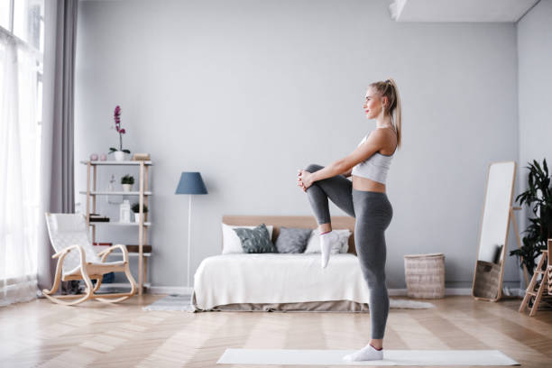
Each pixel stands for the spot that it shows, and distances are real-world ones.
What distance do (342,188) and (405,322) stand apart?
5.83 feet

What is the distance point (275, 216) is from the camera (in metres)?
5.71

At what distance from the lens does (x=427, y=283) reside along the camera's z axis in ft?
17.3

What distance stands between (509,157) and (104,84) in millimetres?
5100

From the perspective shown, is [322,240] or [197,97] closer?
[322,240]

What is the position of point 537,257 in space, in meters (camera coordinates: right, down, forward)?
(2.81, 0.79, 5.10)

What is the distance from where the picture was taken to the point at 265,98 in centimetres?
589

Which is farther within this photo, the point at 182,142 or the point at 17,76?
the point at 182,142

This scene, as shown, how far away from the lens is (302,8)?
5.94 m

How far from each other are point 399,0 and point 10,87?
14.4 feet

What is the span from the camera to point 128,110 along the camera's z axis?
19.5 ft

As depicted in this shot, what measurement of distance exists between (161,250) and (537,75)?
4831 mm

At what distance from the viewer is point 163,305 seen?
4691 mm

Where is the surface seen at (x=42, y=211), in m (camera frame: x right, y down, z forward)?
(-2.54, 0.30, 5.16)

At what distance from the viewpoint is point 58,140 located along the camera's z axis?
535cm

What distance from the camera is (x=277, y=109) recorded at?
5.88m

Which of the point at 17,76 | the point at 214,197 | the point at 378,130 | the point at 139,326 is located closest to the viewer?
the point at 378,130

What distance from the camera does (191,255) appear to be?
5785 millimetres

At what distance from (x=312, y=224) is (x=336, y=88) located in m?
1.70

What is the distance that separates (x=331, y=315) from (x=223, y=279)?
3.54ft

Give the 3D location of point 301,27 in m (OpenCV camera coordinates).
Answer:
(0.32, -1.96, 5.93)

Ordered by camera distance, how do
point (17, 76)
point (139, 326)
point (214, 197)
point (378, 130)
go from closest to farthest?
point (378, 130), point (139, 326), point (17, 76), point (214, 197)
